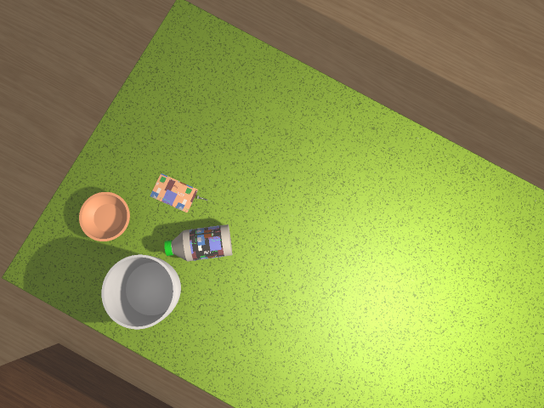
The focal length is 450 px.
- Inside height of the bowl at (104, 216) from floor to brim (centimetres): 2.2
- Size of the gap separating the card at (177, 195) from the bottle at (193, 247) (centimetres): 4.6
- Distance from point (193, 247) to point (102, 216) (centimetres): 21.3
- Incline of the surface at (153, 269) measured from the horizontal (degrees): 0
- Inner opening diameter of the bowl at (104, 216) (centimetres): 9.0
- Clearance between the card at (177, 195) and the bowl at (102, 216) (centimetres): 5.1
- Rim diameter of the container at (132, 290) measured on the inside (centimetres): 12.2
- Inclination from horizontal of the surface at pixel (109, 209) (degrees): 0
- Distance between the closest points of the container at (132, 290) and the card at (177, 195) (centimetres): 11.0
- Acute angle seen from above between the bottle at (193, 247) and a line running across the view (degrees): 8
